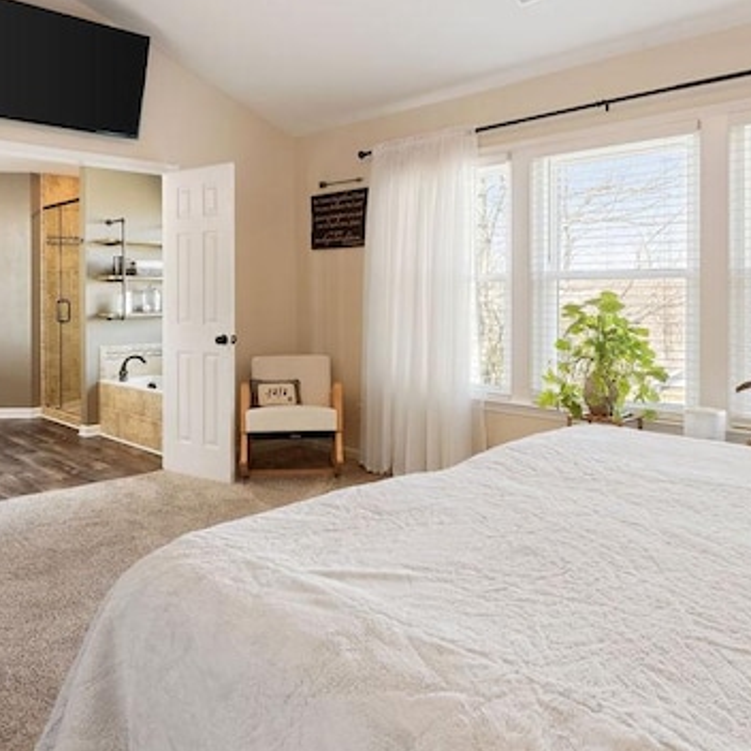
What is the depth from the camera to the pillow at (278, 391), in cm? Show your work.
Edge pixels: (251, 393), (299, 391)
Real size across the view ≈ 32.9 cm
Size in the image = √((299 − 251)² + (393 − 391)²) = 48 px
Focal length ≈ 710 px
Distance = focal length × real size / size in the image = 710 × 32.9 / 48 = 486.6 cm
